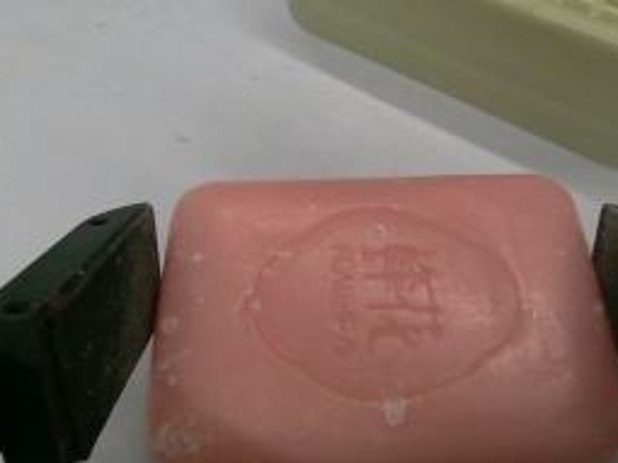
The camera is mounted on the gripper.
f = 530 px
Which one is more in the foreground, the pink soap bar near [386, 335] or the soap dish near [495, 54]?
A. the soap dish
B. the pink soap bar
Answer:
B.
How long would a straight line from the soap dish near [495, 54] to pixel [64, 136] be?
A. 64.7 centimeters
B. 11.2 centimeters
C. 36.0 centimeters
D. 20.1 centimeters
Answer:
B.
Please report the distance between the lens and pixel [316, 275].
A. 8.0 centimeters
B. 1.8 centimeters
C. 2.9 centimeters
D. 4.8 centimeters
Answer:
A.
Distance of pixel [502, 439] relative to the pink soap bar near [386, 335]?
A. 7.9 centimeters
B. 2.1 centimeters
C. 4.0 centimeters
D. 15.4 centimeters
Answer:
B.
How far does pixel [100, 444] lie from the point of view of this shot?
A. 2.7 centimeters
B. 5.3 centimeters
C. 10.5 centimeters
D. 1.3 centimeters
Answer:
C.
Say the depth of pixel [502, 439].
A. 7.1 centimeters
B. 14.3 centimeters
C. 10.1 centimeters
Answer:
A.
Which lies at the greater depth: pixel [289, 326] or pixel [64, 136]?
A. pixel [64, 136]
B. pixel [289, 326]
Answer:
A.
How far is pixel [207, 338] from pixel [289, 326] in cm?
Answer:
1.2 centimeters.
